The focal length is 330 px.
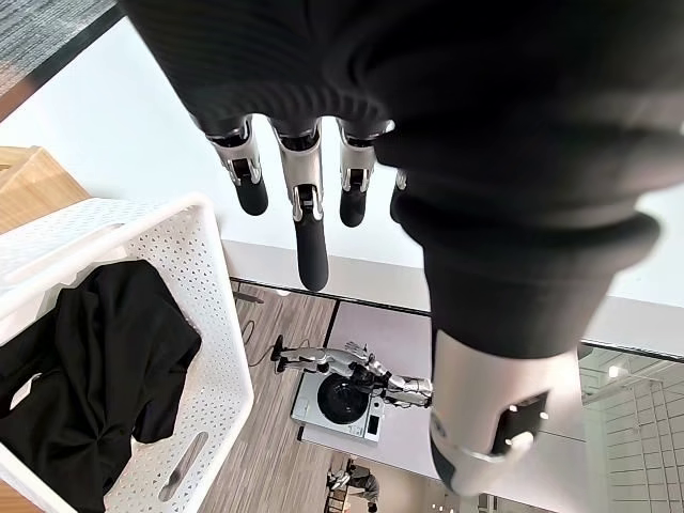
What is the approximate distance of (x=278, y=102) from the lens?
0.246ft

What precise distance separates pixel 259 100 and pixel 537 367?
8.4 cm

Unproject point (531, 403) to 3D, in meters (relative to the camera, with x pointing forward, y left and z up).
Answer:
(0.077, -0.042, -0.029)

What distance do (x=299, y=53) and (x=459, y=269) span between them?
0.050 metres

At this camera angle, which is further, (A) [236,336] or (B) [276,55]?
(A) [236,336]

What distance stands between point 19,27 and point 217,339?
1.298 m

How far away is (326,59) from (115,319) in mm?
353

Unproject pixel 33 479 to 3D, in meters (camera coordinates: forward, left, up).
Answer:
(0.232, 0.222, -0.143)

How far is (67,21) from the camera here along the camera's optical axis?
1.012m

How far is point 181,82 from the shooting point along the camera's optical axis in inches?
2.85

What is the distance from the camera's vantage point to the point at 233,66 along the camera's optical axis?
67mm

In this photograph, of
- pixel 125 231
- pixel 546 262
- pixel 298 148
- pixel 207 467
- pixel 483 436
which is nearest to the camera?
pixel 546 262

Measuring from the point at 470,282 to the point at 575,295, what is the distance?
0.058ft

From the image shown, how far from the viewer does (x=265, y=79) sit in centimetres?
6.9

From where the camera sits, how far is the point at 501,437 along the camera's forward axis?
0.275ft

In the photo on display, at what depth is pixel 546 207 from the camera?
5.3 centimetres

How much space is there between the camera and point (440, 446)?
9.8 cm

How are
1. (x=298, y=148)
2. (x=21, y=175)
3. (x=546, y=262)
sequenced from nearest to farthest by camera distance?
(x=546, y=262) → (x=298, y=148) → (x=21, y=175)

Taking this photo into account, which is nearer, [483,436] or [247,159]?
[483,436]

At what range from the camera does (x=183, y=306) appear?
16.11 inches

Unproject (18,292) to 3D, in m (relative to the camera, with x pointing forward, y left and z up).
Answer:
(0.199, 0.197, -0.010)

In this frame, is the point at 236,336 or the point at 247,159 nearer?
the point at 247,159

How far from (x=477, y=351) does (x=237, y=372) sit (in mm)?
434
